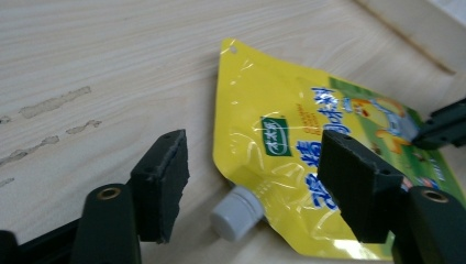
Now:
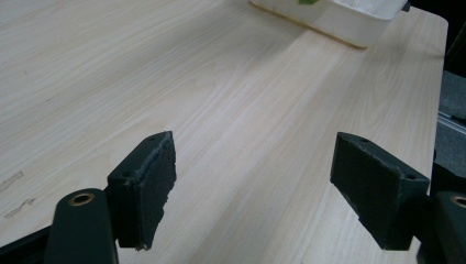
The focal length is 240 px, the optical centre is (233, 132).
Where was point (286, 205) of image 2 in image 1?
hidden
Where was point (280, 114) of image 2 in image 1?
hidden
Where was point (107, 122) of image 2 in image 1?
[186, 63]
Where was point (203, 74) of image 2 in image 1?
[290, 45]
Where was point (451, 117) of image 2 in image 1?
out of view
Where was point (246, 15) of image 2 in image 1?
[336, 0]
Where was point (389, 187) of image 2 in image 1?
on the gripper
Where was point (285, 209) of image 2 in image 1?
hidden
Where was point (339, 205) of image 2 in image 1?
hidden
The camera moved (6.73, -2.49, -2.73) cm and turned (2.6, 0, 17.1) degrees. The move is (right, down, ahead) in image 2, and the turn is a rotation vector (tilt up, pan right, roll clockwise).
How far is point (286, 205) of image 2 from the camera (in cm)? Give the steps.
Match in image 1: hidden, so can't triangulate
Estimated depth ≈ 19.7 cm
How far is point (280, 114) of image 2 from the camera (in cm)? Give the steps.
Match in image 1: hidden, so can't triangulate
Estimated depth ≈ 25.6 cm
